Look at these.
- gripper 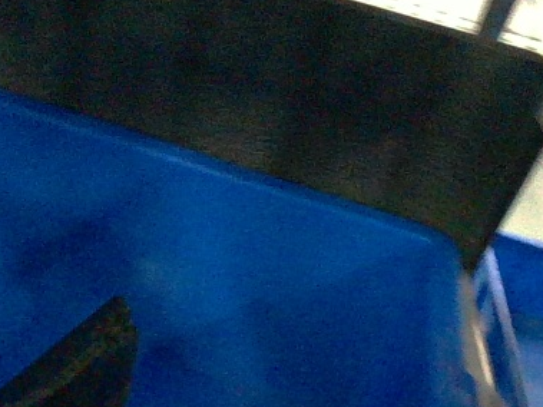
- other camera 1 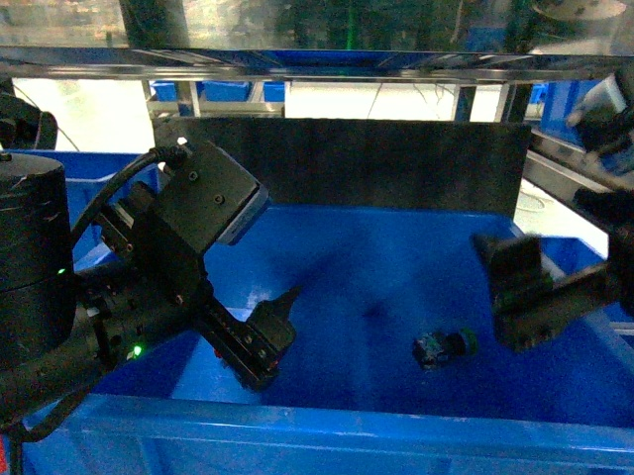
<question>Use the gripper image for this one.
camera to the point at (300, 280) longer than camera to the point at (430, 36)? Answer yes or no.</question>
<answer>yes</answer>
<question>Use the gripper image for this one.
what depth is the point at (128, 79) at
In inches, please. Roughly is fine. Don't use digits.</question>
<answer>thirteen inches</answer>
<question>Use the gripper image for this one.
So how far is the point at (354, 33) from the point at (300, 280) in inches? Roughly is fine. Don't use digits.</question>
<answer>six inches</answer>
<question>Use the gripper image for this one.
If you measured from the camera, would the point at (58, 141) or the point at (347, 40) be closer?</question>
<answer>the point at (347, 40)</answer>
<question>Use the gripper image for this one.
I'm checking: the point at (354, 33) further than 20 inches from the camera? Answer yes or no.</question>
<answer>no</answer>
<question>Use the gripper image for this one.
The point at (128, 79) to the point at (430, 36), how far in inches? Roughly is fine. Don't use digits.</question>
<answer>seven inches</answer>
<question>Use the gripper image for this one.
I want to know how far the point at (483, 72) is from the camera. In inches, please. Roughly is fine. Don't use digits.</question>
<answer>eleven inches</answer>
